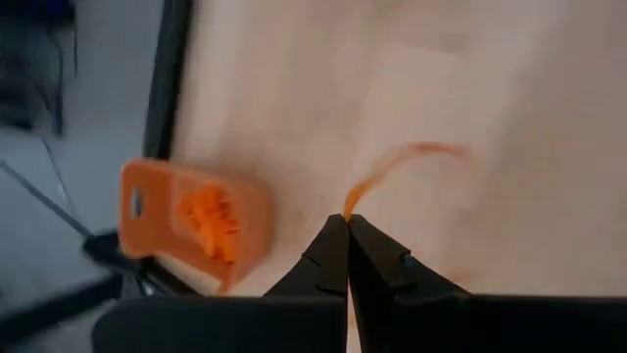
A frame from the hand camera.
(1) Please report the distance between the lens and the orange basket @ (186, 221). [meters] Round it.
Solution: 0.34
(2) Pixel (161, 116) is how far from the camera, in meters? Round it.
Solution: 0.33
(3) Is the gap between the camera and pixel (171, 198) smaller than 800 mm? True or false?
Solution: true
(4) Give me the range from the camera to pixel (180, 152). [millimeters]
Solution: 350
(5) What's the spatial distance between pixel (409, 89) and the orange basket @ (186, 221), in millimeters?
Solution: 256
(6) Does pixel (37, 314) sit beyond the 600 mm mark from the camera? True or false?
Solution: true
